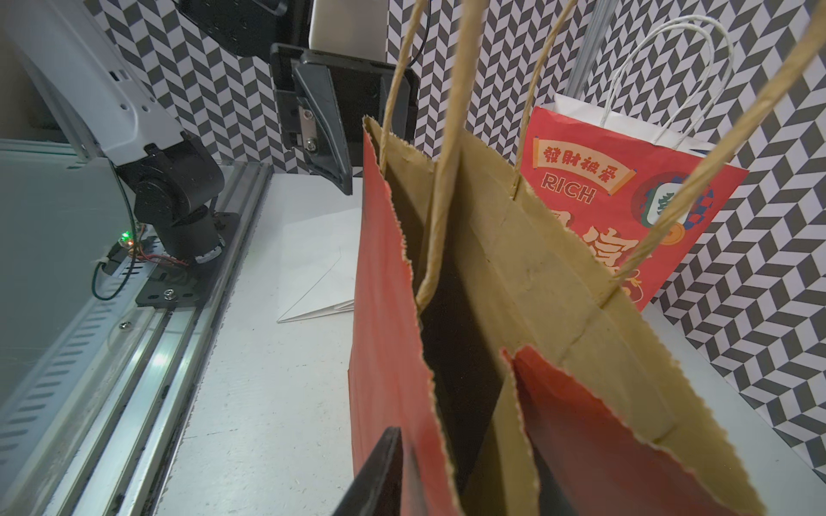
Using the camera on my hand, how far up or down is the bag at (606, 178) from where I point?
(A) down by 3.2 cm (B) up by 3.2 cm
B
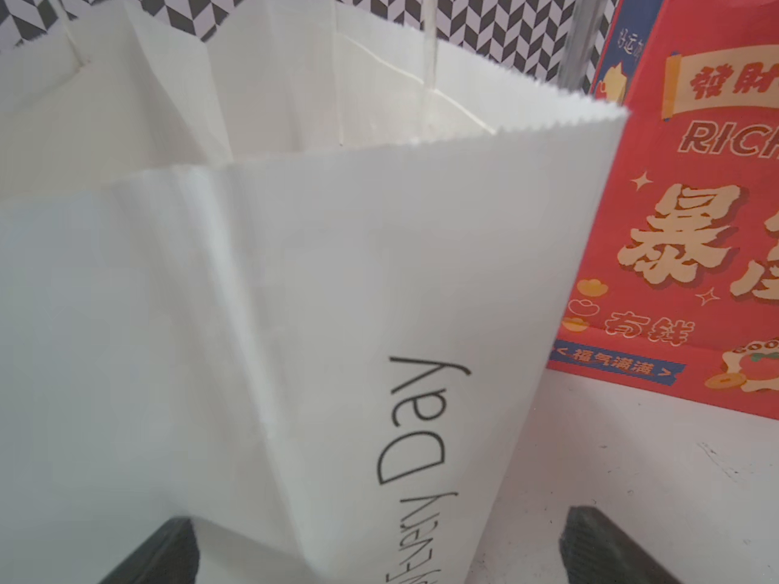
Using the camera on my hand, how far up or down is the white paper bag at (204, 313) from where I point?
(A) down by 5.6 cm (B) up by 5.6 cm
B
